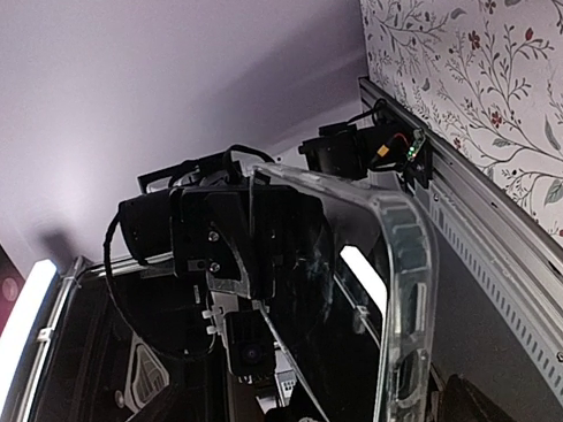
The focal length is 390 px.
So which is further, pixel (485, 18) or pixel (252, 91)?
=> Pixel (252, 91)
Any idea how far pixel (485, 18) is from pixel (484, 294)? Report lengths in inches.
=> 12.0 inches
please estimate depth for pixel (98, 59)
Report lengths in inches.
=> 25.5 inches
